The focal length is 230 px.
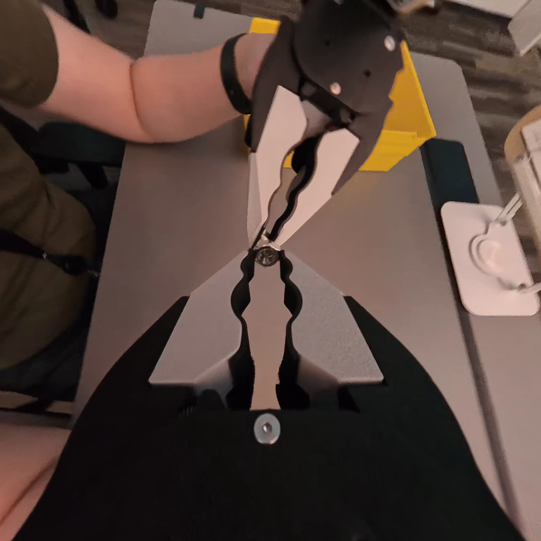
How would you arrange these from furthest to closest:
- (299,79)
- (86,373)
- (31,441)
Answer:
(86,373), (31,441), (299,79)

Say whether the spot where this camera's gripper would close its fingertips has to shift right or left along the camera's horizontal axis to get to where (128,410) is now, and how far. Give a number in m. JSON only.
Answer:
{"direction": "left", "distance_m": 0.034}

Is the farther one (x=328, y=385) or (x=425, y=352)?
(x=425, y=352)

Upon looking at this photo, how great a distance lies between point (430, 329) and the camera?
0.382 m

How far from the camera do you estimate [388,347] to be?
0.237 feet

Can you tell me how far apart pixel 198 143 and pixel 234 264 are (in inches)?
15.10

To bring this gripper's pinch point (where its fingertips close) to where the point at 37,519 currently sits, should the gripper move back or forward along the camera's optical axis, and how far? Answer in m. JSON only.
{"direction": "back", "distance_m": 0.111}

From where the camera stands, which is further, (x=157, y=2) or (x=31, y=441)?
(x=157, y=2)

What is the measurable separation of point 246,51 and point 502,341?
0.573 metres

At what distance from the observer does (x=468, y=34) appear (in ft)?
6.803

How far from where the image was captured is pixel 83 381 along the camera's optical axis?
0.935 feet

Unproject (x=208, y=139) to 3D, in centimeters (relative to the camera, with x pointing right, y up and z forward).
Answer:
(-11.2, 23.6, 41.0)

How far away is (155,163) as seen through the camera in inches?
14.98

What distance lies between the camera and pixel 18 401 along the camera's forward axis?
49.2 cm

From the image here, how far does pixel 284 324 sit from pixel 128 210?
298mm

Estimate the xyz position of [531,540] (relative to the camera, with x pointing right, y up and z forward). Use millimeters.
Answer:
(366, -378, 318)

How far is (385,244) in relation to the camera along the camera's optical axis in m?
0.413

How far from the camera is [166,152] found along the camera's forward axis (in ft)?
1.277

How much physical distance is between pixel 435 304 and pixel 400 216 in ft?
0.561

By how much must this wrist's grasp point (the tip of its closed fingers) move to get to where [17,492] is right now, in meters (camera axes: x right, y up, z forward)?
(-0.207, -0.197, 0.035)

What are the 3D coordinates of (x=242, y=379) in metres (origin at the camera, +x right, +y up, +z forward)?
(-0.039, -0.151, 0.314)

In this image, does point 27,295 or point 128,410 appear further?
point 27,295

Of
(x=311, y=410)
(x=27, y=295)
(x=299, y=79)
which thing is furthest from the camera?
(x=27, y=295)

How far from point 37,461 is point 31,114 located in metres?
1.437

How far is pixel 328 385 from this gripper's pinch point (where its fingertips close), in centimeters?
10.2

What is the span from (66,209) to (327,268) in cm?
44.8

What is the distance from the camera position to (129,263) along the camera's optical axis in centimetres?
33.2
